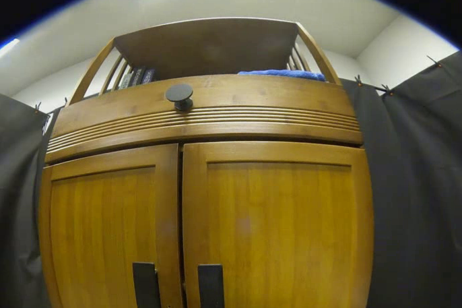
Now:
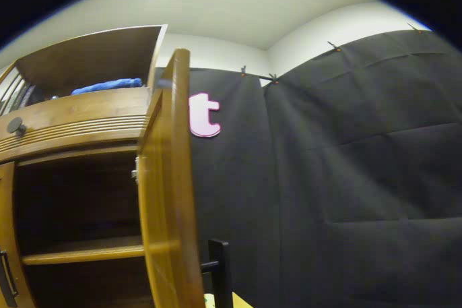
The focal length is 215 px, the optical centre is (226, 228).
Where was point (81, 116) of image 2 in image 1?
[278, 101]
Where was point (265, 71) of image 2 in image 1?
[373, 81]
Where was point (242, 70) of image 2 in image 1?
[357, 79]
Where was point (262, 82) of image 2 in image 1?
[379, 93]
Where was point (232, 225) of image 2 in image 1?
hidden
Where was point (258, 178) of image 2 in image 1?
[393, 196]
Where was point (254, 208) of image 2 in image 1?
[390, 228]
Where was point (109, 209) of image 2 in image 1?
hidden
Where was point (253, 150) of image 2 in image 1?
[386, 165]
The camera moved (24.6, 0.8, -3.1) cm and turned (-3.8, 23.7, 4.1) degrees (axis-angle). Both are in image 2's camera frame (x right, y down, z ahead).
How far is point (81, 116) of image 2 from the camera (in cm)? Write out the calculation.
Match in image 1: (278, 101)
Lens distortion: too large to triangulate
Depth: about 30.7 cm
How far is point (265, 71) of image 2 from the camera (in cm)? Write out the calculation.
Match in image 1: (373, 81)
Lens distortion: too large to triangulate
Depth: about 112.3 cm
